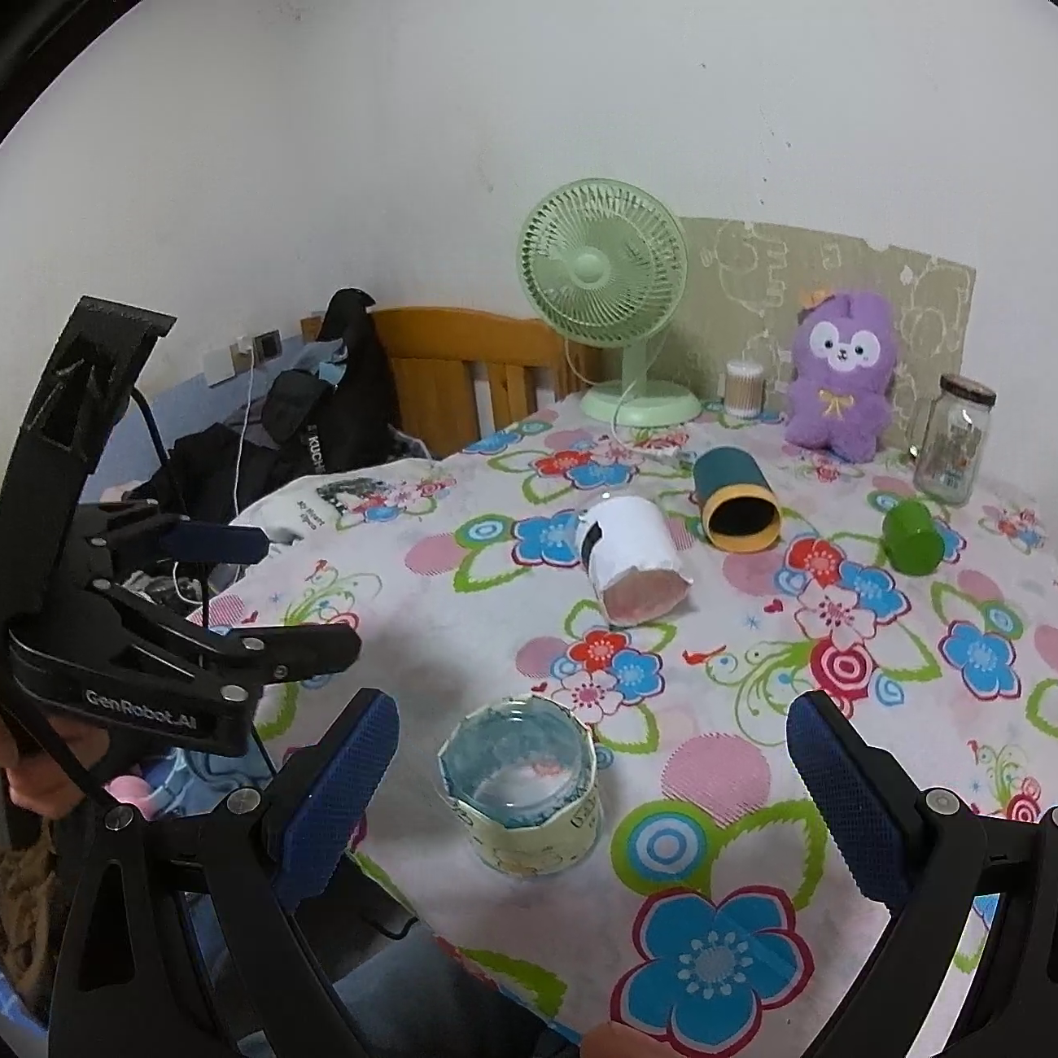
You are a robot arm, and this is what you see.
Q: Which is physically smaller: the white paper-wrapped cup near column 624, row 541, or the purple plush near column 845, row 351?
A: The white paper-wrapped cup.
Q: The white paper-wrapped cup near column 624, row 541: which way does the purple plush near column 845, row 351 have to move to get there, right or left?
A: Left.
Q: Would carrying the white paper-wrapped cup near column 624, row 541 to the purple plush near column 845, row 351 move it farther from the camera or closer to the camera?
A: Farther.
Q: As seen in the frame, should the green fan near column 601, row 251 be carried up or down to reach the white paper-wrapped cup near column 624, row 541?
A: Down.
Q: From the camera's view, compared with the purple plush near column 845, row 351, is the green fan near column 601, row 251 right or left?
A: Left.
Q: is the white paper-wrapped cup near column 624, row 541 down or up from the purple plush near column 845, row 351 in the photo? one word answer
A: Down.
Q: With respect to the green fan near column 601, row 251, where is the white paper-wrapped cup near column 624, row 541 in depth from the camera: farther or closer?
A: Closer.
